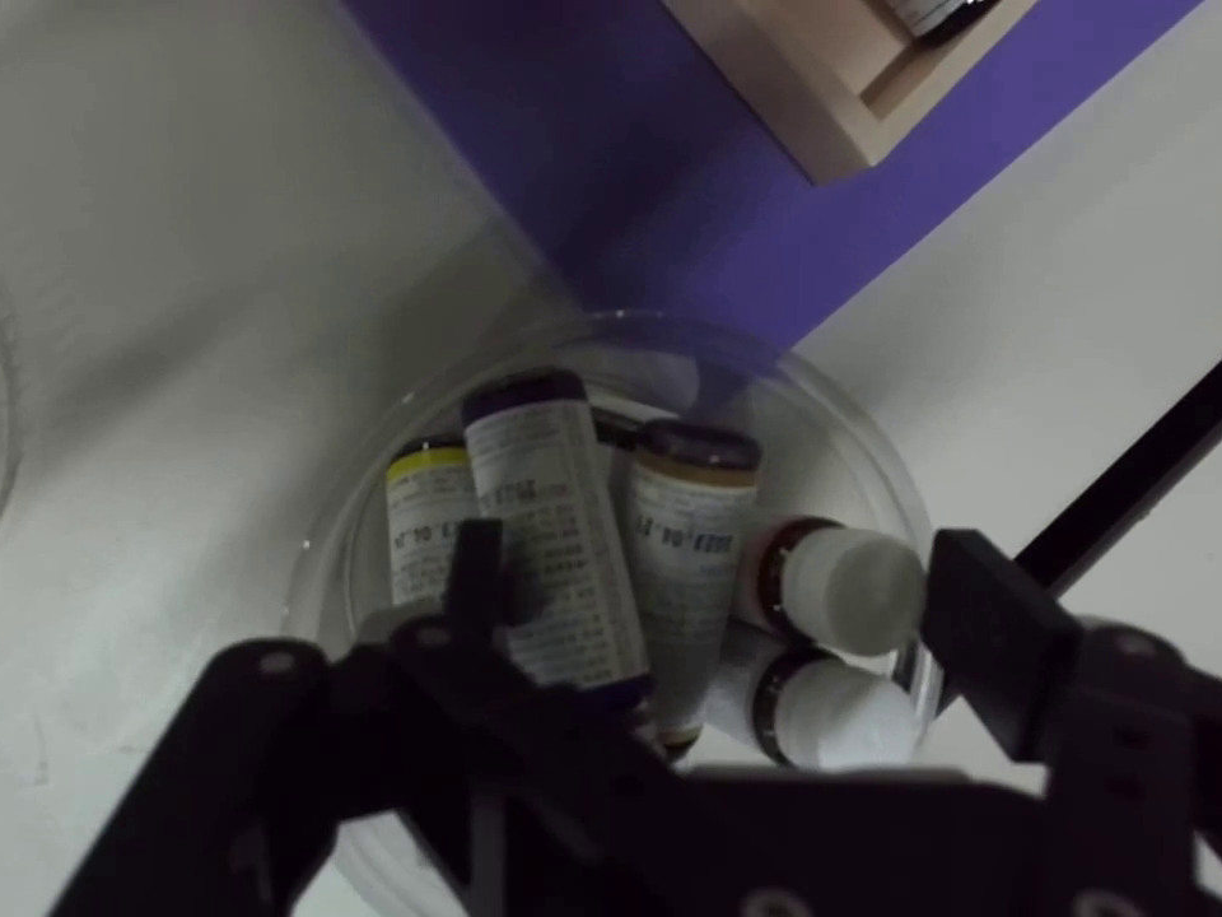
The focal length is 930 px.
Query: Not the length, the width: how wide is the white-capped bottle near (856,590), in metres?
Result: I'd put it at 0.021 metres.
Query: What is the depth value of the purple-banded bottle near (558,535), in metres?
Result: Close to 0.162 metres.
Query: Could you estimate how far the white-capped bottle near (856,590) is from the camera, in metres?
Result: Maybe 0.163 metres.
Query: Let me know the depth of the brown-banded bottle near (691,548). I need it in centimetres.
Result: I'd say 16.8 centimetres.
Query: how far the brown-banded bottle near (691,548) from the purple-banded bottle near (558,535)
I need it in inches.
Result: Best guess: 1.0 inches.
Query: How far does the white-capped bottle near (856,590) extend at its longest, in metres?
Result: That's around 0.033 metres.
